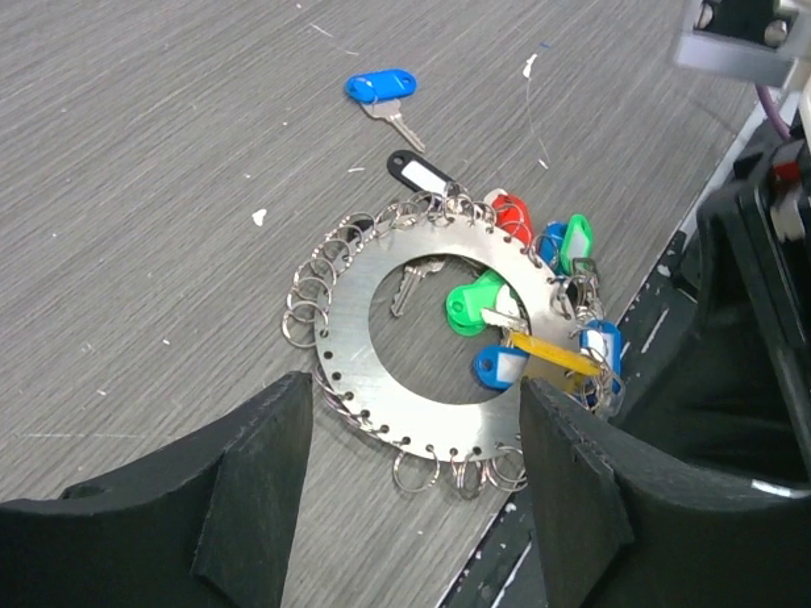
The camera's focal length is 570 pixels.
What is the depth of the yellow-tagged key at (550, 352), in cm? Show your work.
Physical size ≈ 4.8 cm
Edges: (509, 337), (599, 371)
Size in the image = √((599 - 509)² + (371 - 337)²) = 96 px
Distance = focal length · physical size / size in the image = 570 · 4.8 / 96 = 28.5 cm
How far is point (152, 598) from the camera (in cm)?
6.2
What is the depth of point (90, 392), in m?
0.248
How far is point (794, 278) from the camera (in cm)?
16.2
